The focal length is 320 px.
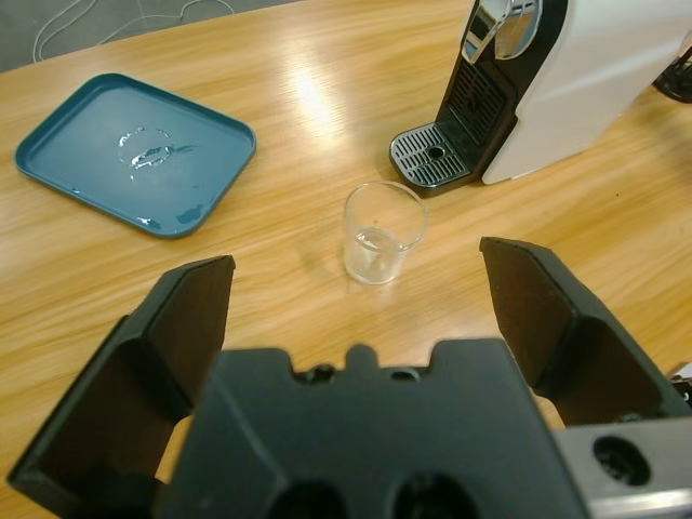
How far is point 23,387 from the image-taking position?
271mm

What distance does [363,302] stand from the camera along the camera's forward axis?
0.327 meters

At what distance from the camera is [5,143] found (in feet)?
1.184

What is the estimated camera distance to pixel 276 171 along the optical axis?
37.8 centimetres

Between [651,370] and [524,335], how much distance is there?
1.29 inches

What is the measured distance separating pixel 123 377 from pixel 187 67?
0.503 meters

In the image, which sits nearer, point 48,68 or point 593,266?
point 593,266

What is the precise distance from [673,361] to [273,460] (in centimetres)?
45.3

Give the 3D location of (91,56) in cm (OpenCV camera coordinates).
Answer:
(-35.5, -30.3, 42.2)

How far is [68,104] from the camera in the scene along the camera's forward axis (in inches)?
14.85

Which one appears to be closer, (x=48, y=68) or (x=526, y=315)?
(x=526, y=315)

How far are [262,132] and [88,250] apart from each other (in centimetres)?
23.1

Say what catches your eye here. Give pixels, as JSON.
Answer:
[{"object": "glass", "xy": [384, 233]}]

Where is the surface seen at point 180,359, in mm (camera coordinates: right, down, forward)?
(-45, 21, 84)

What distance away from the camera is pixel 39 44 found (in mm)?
1427

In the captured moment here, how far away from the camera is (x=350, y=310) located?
1.057ft

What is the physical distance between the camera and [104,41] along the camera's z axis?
1459 mm

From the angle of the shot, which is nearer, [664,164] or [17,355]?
[17,355]
